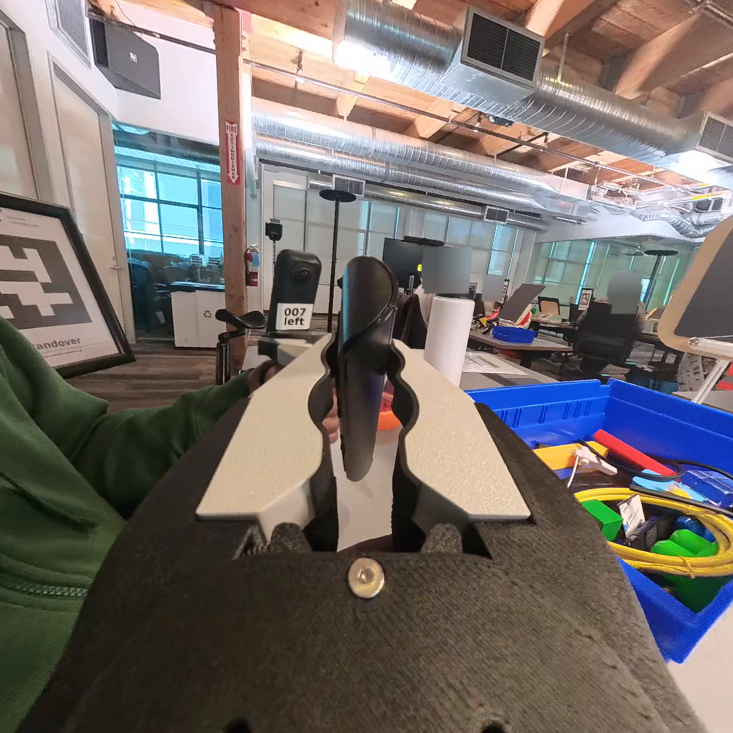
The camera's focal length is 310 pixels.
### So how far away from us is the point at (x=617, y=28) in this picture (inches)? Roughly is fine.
109

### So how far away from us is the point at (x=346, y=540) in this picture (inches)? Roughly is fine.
10

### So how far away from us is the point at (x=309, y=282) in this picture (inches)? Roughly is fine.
13

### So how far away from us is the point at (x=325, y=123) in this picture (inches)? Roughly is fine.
163

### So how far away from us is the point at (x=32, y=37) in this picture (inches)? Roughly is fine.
83

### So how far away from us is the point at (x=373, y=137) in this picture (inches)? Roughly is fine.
172

